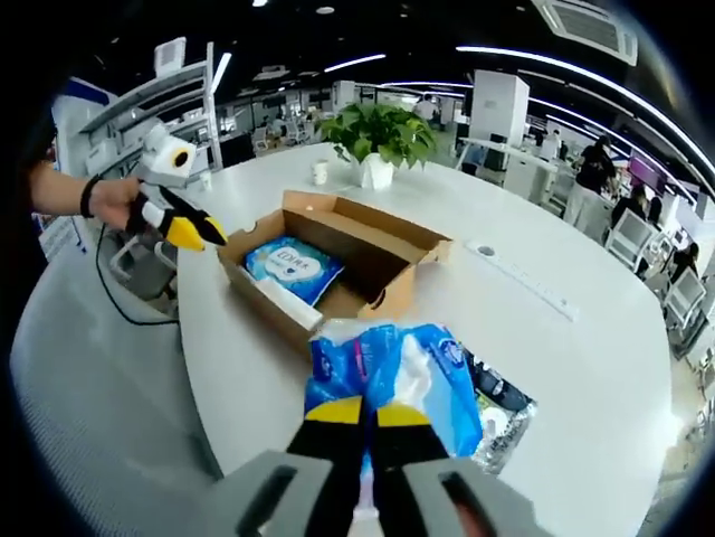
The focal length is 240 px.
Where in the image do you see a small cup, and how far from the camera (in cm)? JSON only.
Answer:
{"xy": [321, 172], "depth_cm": 75.2}

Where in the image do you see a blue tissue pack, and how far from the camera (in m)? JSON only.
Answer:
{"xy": [292, 264], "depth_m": 0.386}

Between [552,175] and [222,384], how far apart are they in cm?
357.4

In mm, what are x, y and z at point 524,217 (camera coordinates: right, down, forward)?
(528, -237, 644)

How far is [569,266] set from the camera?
45.0cm

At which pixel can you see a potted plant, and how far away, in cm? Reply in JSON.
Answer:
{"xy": [375, 140], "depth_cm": 58.2}

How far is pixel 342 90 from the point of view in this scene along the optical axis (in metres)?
4.565

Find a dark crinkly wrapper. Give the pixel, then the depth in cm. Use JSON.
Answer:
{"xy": [497, 407], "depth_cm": 22.6}

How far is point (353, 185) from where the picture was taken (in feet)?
2.500

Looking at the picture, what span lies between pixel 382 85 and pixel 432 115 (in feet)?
5.292

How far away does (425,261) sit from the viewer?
1.003 feet

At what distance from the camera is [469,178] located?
0.924 m

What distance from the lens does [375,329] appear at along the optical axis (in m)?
0.127

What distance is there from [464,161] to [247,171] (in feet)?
12.006

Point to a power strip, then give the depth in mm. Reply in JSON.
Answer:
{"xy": [520, 274], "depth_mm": 417}

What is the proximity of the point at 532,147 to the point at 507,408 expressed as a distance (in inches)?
211.26

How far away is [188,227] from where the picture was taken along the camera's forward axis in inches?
7.37

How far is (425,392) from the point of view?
10.9 cm

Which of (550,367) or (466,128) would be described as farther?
(466,128)

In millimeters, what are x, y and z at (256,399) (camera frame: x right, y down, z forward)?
(-135, 136, 240)

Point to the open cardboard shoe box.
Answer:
(369, 239)

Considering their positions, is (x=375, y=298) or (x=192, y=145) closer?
(x=192, y=145)
